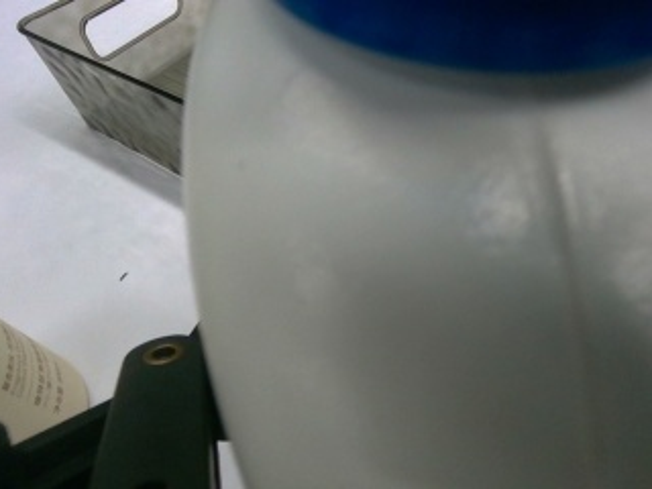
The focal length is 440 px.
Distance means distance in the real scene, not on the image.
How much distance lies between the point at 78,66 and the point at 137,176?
2.85 inches

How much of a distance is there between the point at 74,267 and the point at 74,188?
6.5 centimetres

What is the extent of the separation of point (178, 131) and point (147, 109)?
0.068ft

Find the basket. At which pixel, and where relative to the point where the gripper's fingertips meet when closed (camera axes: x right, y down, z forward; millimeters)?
[106,82], offset (-142, -98, 150)

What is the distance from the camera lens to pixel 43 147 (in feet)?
1.086

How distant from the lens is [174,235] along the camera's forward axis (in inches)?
10.95

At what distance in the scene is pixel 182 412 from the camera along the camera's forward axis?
0.063m

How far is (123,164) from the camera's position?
0.316 meters

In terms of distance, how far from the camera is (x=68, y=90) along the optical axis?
0.308 m

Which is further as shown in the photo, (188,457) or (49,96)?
(49,96)

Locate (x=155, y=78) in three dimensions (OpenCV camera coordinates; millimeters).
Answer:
(-120, -118, 325)

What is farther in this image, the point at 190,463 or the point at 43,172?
the point at 43,172

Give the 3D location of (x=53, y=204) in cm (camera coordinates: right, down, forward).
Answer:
(-17.4, -2.6, 30.0)

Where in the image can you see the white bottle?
[506, 284]

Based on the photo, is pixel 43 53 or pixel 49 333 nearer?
pixel 49 333

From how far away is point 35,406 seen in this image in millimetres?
185

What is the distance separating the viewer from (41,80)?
14.85 inches

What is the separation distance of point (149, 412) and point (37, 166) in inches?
12.59

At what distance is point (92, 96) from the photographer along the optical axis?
0.953 ft
